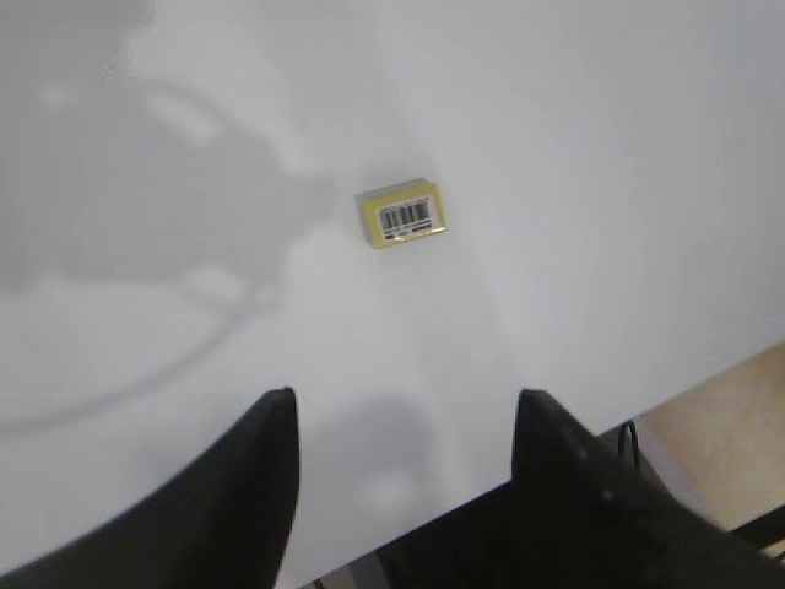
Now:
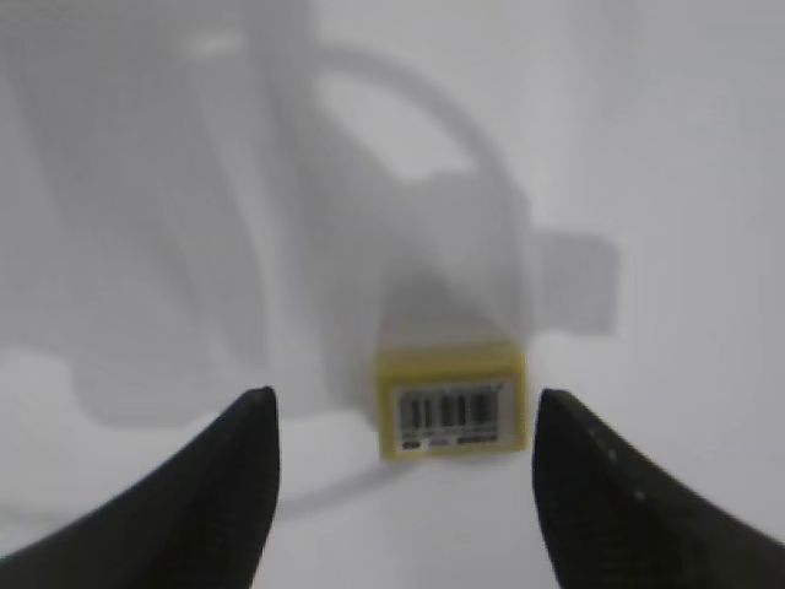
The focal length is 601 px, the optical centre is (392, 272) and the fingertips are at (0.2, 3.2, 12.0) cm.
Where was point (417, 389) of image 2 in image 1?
[387, 207]
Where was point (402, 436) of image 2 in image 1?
[384, 233]
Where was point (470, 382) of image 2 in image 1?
[412, 199]
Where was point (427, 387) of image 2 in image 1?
[392, 205]
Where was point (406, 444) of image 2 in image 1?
[387, 237]
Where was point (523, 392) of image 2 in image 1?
[438, 199]
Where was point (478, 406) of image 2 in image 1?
[419, 210]
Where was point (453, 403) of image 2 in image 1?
[406, 211]
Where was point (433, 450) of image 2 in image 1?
[401, 238]
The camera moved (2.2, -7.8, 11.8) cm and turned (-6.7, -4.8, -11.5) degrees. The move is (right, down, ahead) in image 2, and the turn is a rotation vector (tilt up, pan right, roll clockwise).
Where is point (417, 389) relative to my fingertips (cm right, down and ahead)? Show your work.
Same point in image 1: (387, 207)
Lens distortion: small
With the camera's turn undone = (387, 207) rotated by (6.7, 4.8, 11.5) degrees = (458, 140)
Parallax in y = 140 - 389 = -249 px
Pixels from centre = 140 - 272 = -132 px
Depth = (focal length * move down - pixels from centre * move ahead) / parallax = (601 * (-7.8) - (-132) * 11.8) / (-249) = (-4687.8 - (-1557.6)) / (-249) = -3130.2 / (-249) = 12.6 cm
Right of the camera = (x - centre x) * depth / focal length = (417 - 392) * 12.6 / 601 = 0.5 cm
Down from the camera = (y - centre y) * depth / focal length = (389 - 272) * 12.6 / 601 = 2.5 cm
Offset = (right, down, depth) - fingertips = (0.5, 2.5, 12.6) - (0.2, 3.2, 12.0) = (0.3, -0.7, 0.6) cm
If I closed now, would that point be between the fingertips? maybe
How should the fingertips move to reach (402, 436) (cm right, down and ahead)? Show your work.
Same point in image 1: (384, 233)
Lens distortion: small
With the camera's turn undone = (384, 233) rotated by (6.7, 4.8, 11.5) degrees = (450, 166)
Parallax in y = 166 - 436 = -270 px
Pixels from centre = 166 - 272 = -106 px
Depth = (focal length * move down - pixels from centre * move ahead) / parallax = (601 * (-7.8) - (-106) * 11.8) / (-270) = (-4687.8 - (-1250.8)) / (-270) = -3437 / (-270) = 12.7 cm
Right of the camera = (x - centre x) * depth / focal length = (402 - 392) * 12.7 / 601 = 0.2 cm
Down from the camera = (y - centre y) * depth / focal length = (436 - 272) * 12.7 / 601 = 3.5 cm
Offset = (right, down, depth) - fingertips = (0.2, 3.5, 12.7) - (0.2, 3.2, 12.0) = (0.0, 0.3, 0.7) cm
If I closed now, would that point be between the fingertips? maybe
